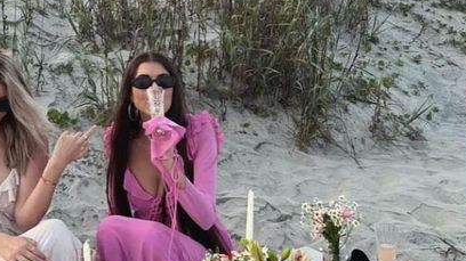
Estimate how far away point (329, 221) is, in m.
2.262
